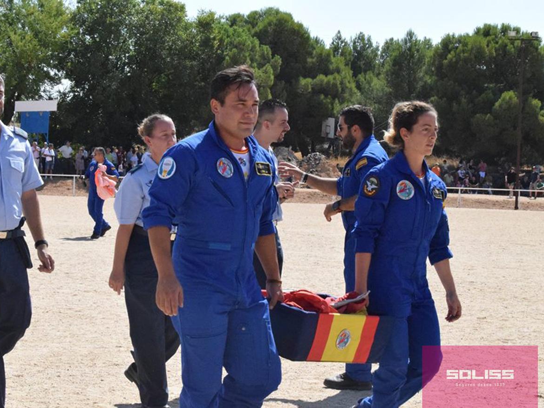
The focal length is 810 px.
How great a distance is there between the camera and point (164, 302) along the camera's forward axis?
3.56 metres

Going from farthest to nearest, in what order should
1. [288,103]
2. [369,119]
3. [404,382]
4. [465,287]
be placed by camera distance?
[288,103], [465,287], [369,119], [404,382]

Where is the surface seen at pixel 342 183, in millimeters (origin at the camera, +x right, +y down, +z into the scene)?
(531, -156, 6101)

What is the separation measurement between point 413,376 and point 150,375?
167 cm

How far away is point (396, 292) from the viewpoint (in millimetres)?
4496

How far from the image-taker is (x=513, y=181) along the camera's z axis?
4171cm

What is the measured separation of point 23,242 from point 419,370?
2439 mm

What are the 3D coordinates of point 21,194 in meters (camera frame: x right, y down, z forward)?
(-1.56, -0.06, 5.05)

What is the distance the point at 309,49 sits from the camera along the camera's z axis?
57748 mm

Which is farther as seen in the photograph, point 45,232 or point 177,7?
point 177,7

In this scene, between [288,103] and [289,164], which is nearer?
[289,164]

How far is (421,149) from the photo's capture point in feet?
15.4

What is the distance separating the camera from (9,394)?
217 inches

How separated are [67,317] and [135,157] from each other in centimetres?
3061

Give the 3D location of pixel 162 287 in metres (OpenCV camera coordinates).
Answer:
(-0.48, 0.37, 3.57)

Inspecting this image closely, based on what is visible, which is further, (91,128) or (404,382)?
(91,128)

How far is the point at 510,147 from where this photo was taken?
49429 mm

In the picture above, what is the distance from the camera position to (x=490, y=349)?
7.07 meters

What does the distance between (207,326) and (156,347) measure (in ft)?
5.31

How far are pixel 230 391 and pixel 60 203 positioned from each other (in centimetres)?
2442

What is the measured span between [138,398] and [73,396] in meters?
0.44

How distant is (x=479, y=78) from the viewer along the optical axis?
52242 millimetres

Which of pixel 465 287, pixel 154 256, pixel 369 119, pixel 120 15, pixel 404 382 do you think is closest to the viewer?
pixel 154 256
